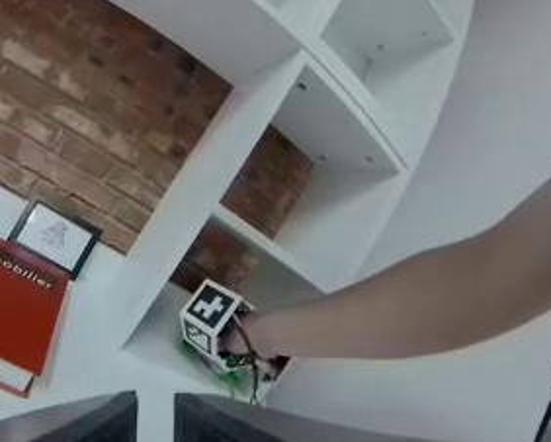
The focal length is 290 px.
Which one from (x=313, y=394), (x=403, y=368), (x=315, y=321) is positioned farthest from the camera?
(x=313, y=394)

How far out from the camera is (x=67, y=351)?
0.895 feet

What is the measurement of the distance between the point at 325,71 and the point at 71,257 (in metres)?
0.525

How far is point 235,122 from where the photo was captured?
17.97 inches

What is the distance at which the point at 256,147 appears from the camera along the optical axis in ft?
2.391

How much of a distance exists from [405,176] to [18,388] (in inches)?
24.97

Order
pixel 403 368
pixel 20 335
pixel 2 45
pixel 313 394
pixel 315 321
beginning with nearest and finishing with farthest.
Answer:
pixel 20 335 < pixel 315 321 < pixel 2 45 < pixel 403 368 < pixel 313 394

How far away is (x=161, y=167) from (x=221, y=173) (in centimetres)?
29.8

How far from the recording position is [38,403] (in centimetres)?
17.7

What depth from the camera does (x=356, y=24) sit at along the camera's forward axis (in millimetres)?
692

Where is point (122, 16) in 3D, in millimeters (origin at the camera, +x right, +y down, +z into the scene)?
(-285, -453, 512)

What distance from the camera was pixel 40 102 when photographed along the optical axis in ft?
1.488

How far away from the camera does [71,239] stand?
45.1cm

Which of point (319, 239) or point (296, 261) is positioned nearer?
point (296, 261)

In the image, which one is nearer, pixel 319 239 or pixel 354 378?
pixel 319 239

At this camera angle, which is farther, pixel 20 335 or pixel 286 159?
pixel 286 159

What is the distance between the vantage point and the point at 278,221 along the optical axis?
80.3cm

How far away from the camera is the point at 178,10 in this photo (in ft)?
1.391

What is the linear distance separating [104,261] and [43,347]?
12.77 inches

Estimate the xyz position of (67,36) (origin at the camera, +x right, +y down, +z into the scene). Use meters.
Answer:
(-0.389, -0.406, 0.459)

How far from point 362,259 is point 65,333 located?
486 mm

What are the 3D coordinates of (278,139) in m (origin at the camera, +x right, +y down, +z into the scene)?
(0.012, -0.201, 0.755)

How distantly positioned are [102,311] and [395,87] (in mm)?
760
